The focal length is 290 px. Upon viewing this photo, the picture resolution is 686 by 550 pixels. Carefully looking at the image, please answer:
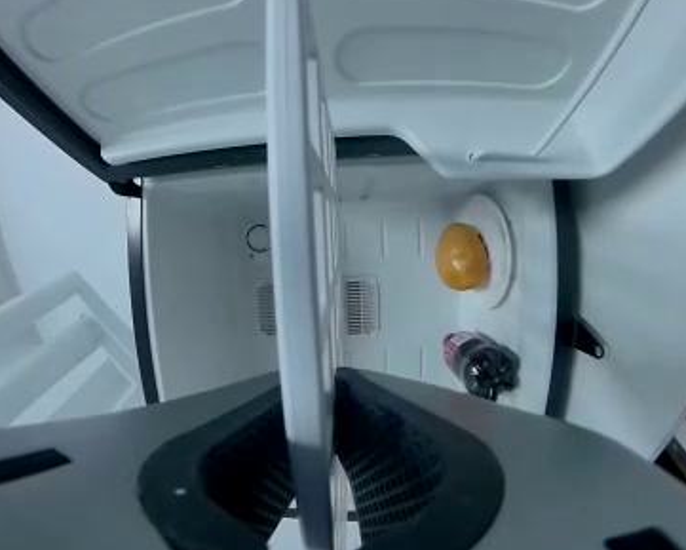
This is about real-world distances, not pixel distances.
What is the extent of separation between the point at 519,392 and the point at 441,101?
32.3cm

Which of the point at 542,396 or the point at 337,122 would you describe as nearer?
the point at 337,122

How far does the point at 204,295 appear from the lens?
0.374 meters

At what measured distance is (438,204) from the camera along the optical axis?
1.432 ft

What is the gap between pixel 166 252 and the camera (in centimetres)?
28.8

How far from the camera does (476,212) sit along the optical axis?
0.363 meters

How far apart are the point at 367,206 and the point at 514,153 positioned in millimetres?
309

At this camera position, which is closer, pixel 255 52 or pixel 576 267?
pixel 255 52

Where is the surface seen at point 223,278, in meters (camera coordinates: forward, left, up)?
(0.427, 0.186, -0.009)

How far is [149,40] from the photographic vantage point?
0.102 metres

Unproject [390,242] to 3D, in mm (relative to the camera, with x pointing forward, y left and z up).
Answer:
(456, -77, 51)

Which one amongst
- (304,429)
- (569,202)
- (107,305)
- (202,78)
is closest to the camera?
(304,429)

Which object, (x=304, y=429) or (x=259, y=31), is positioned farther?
(x=259, y=31)

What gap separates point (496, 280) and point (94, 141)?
43.9 centimetres

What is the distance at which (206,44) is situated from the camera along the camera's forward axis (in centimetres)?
11.3

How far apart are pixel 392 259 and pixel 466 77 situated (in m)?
0.332

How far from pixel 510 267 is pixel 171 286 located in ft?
1.269

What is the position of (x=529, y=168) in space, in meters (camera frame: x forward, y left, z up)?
(0.148, -0.113, 0.061)

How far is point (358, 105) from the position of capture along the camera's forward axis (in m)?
0.156

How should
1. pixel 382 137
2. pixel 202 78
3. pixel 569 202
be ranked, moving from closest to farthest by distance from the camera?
pixel 202 78
pixel 382 137
pixel 569 202

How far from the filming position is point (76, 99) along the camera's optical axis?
124 millimetres

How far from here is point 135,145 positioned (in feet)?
0.544

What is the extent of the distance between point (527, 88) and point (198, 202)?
1.175 ft
